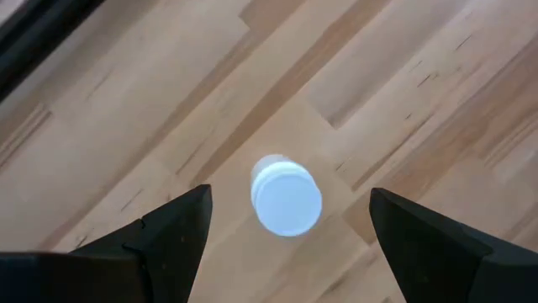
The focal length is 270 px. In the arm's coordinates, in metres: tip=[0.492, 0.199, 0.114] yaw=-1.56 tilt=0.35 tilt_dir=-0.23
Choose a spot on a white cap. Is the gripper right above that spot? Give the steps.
White cap: at (287, 199)
Going straight down, the gripper lands at: (284, 189)
Gap right in the image ≈ 0.001 m
Gap up in the image ≈ -0.006 m
Image right, in the arm's axes = (cos(yaw), sin(yaw)) = (cos(-1.56), sin(-1.56)) = (0.011, -1.000)
Image up, in the arm's axes = (-sin(yaw), cos(yaw)) = (1.000, 0.011)
Move = gap right * image right + gap up * image up = 0.001 * (0.011, -1.000) + (-0.006) * (1.000, 0.011) = (-0.006, -0.001) m
New position = tip + move = (0.492, 0.199) + (-0.006, -0.001) = (0.486, 0.198) m
Length of the move = sqrt((-0.006)^2 + (-0.001)^2) = 0.006 m
Lined up (within 0.02 m)? 0.006 < 0.02, so yes
